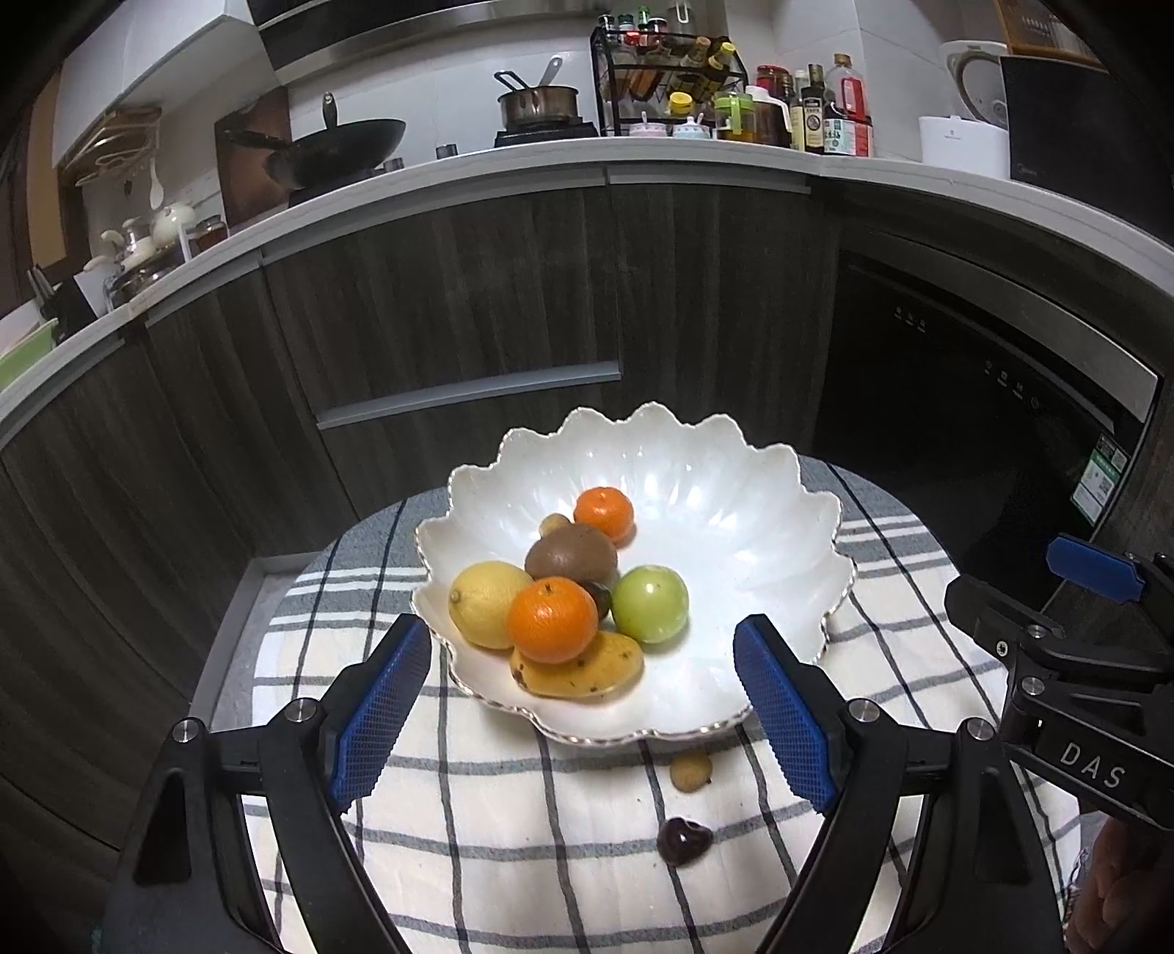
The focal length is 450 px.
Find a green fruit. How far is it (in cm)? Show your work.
Pixel: (650, 603)
Endpoints: (611, 604), (688, 604)
Size in pixels = 688 - 611 = 77 px
Real size ~ 4.7 cm
Distance from the camera = focal length * real size / size in pixels = 450 * 4.7 / 77 = 27.5 cm
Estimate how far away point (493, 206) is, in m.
0.577
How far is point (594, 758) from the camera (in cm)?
23.2
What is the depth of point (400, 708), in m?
0.090
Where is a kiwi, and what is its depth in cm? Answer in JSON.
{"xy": [570, 555], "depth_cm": 28.5}
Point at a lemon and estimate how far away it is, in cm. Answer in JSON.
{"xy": [484, 602], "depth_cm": 24.4}
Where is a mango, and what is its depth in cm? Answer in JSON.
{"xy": [588, 670], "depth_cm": 23.1}
